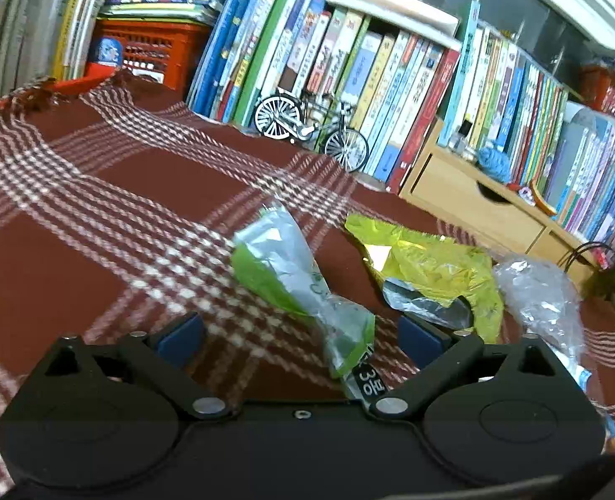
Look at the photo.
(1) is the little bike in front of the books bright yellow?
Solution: no, the little bike is black and silver.
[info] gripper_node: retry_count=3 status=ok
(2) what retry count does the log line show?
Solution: 3 retries
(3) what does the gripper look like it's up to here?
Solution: picking up crumpled wrappers
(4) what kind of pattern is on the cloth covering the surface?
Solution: white plaid lines
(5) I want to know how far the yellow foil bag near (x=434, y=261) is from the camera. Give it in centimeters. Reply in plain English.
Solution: 22.5 cm from the camera.
